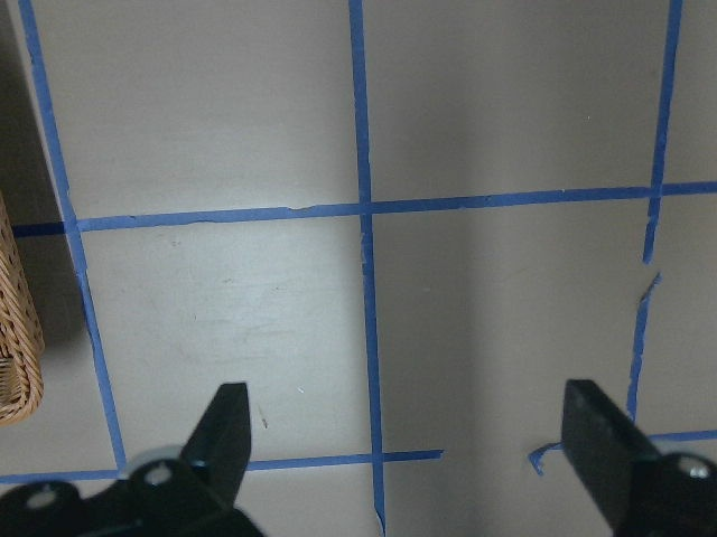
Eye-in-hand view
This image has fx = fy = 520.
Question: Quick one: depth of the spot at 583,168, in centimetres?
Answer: 42.5 cm

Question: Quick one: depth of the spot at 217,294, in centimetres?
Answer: 44.5 cm

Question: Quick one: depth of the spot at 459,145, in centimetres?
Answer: 41.7 cm

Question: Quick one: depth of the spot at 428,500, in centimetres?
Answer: 51.3 cm

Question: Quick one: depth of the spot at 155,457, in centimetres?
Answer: 47.7 cm

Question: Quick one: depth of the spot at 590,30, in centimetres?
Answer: 39.5 cm

